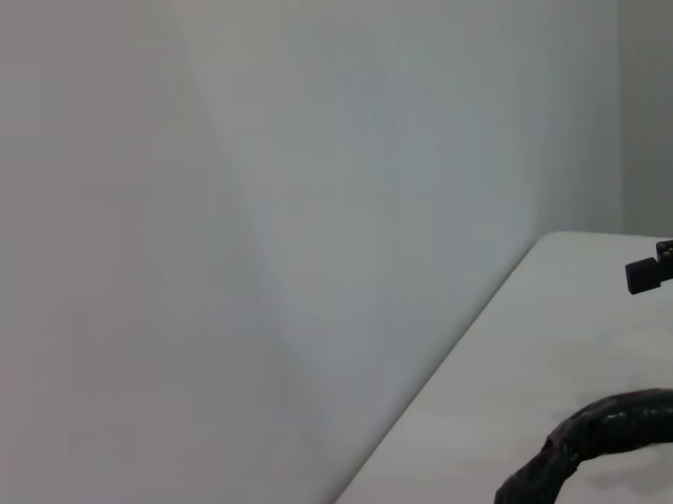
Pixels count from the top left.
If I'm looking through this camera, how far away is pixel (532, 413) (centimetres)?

55.2 cm

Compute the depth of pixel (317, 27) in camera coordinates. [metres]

0.449 m

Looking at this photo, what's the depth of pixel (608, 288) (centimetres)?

68.0 cm

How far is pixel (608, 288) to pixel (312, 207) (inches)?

14.8 in

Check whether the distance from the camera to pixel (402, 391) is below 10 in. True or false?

False

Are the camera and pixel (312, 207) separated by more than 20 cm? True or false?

True

